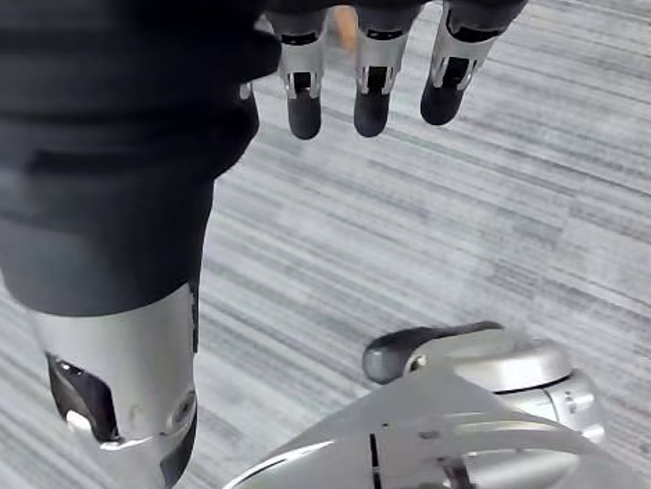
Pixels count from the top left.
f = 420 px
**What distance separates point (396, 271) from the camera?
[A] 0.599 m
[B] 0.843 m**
A

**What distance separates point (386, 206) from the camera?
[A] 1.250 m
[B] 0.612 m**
B

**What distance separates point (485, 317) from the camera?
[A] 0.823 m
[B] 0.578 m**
B

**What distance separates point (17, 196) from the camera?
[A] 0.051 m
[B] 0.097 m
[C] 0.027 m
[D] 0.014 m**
A

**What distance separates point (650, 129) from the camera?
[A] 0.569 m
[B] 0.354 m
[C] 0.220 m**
A

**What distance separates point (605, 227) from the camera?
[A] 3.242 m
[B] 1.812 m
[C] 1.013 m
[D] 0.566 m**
D

